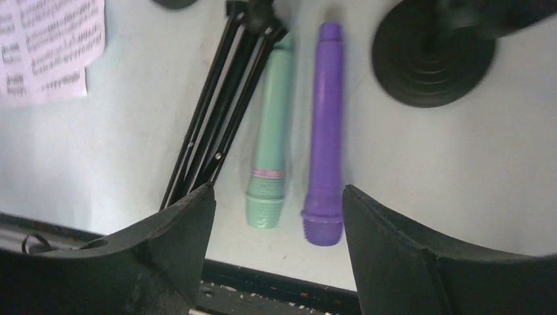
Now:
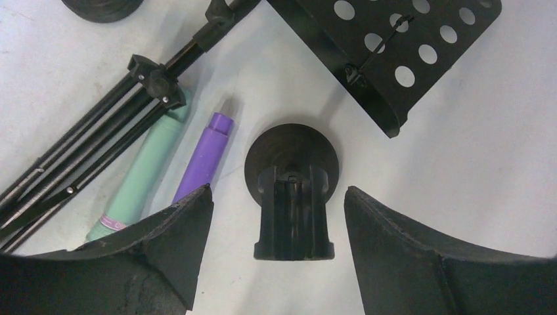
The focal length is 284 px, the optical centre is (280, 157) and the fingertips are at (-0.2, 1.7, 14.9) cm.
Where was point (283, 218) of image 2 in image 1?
out of view
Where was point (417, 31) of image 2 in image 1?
out of view
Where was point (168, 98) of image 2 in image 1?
[271, 26]
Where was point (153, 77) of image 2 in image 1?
[251, 8]
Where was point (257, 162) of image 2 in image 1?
[386, 58]
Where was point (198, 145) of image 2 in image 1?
[317, 63]
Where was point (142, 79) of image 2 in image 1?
[241, 18]
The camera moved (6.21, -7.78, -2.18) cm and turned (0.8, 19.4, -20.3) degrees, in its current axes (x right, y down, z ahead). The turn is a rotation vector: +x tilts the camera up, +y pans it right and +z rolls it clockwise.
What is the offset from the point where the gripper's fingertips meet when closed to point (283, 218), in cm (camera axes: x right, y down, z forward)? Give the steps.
Match in image 1: out of view, so can't triangulate
Depth by eye ≈ 13.8 cm
Right of the camera = (x − centre x) × depth / focal length = (283 − 280) × 13.8 / 284 = 0.1 cm
Down from the camera = (y − centre y) × depth / focal length = (218 − 157) × 13.8 / 284 = 3.0 cm
Offset = (right, down, depth) − fingertips = (0.1, 3.0, 13.8) − (-0.2, 1.7, 14.9) = (0.3, 1.3, -1.1) cm
If I closed now, would that point be between the fingertips? yes
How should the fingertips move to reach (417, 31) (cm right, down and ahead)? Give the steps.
Match in image 1: out of view, so can't triangulate
Depth by eye ≈ 28.4 cm
Right of the camera ≈ 13.8 cm
Down from the camera ≈ -12.8 cm
Offset = (right, down, depth) − fingertips = (13.8, -12.8, 28.4) − (-0.2, 1.7, 14.9) = (14.0, -14.5, 13.5) cm
If I closed now, would that point be between the fingertips? no
